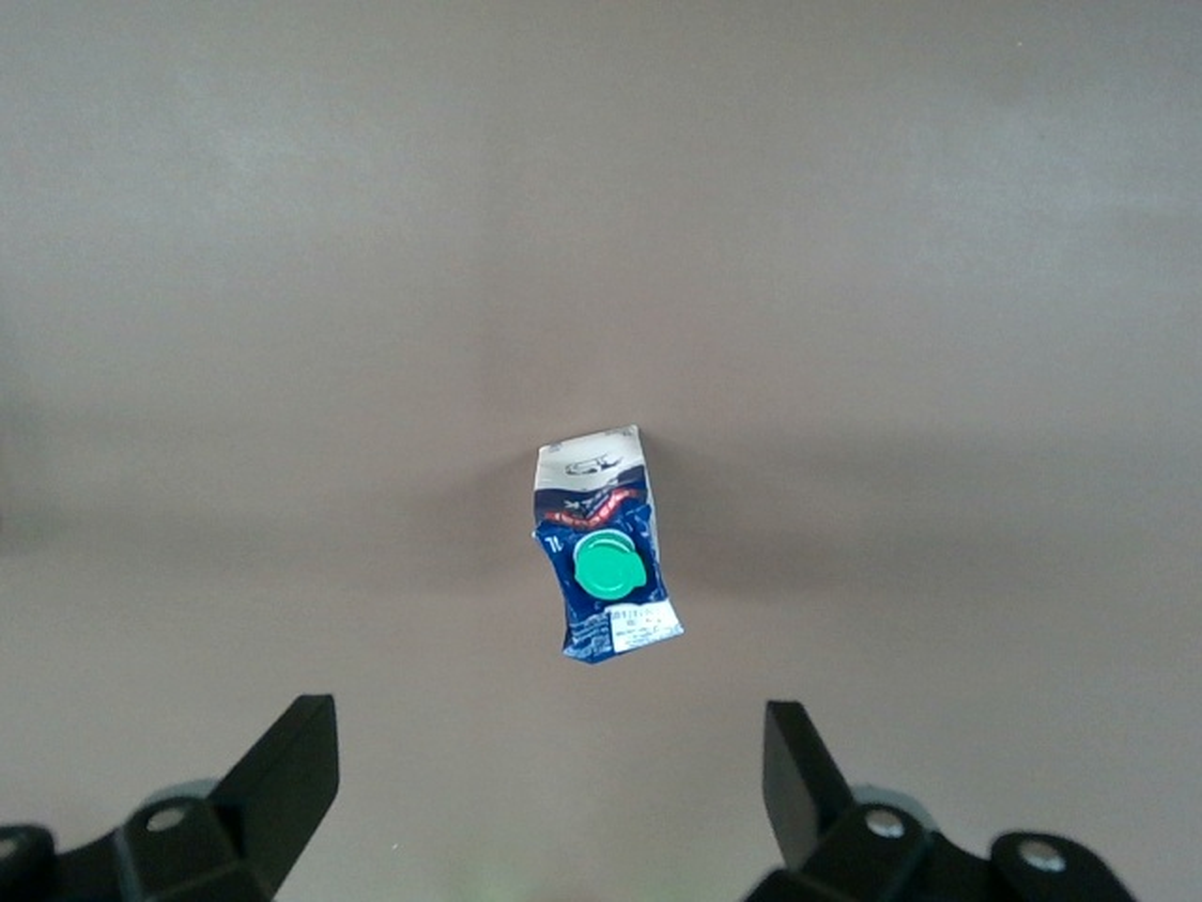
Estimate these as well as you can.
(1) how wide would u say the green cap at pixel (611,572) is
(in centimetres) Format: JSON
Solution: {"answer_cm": 3.2}
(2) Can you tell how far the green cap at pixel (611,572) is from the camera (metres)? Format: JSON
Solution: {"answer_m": 0.355}
